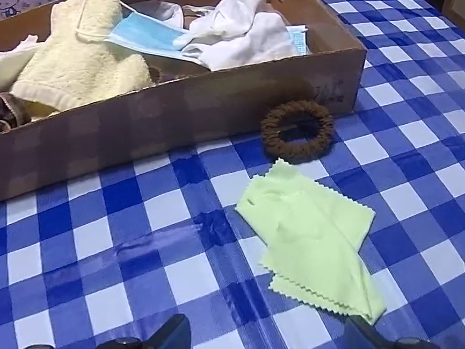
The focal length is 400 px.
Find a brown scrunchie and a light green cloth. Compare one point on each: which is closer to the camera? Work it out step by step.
Brown scrunchie: pixel (297, 132), depth ≈ 30.2 cm
Light green cloth: pixel (314, 244), depth ≈ 24.6 cm
Depths: 24.6 < 30.2
Answer: light green cloth
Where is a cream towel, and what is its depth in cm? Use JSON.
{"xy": [80, 56], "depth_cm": 27.6}
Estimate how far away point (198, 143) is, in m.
0.303
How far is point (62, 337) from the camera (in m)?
0.218
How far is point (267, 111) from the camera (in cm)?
29.6
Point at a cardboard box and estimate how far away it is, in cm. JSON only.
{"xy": [150, 126], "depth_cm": 26.8}
